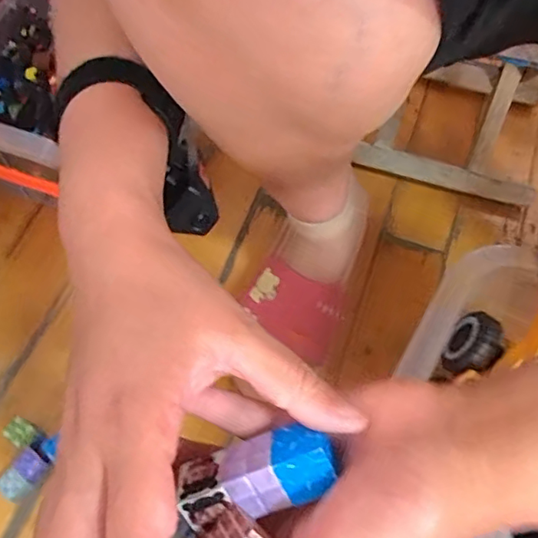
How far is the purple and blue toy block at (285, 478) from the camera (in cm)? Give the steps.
Edge pixels: (221, 490), (335, 447)
Real size ≈ 4.7 cm
Size in pixels = √((335 - 221)² + (490 - 447)²) = 122 px
Focal length ≈ 550 px
Distance from the camera = focal length × real size / size in pixels = 550 × 4.7 / 122 = 21.2 cm
